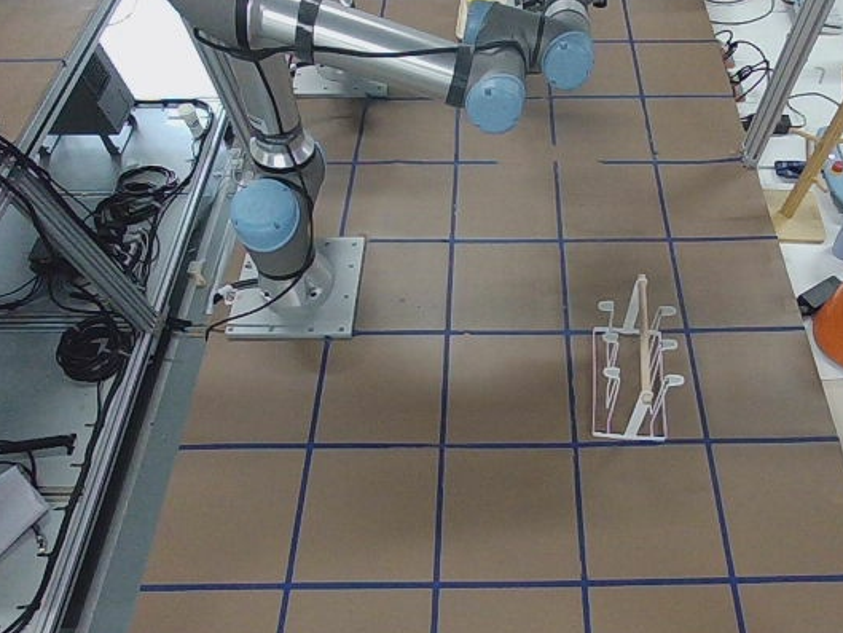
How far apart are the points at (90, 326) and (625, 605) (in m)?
1.94
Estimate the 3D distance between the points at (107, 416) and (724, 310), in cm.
178.6
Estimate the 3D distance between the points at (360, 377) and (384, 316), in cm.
14.3
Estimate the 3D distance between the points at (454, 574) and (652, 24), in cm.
159.2
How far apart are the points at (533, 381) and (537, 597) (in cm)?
38.5
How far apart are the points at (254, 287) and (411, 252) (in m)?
0.33
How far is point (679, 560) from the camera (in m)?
0.96
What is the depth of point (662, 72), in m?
1.58
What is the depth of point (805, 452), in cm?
104.9
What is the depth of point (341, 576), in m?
0.95
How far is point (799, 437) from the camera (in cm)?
106.1
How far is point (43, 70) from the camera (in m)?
1.55
